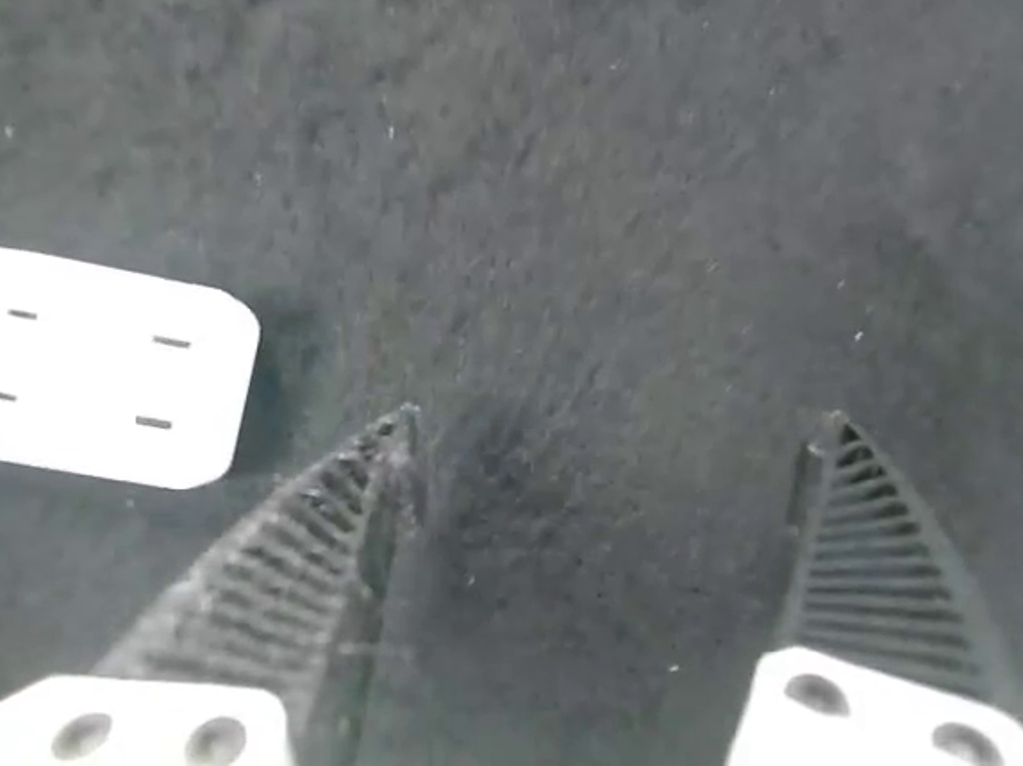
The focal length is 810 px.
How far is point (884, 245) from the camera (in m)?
0.16
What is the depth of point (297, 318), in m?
0.14
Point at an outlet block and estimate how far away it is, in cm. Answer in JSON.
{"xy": [81, 365], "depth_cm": 12.1}
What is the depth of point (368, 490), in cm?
10.7
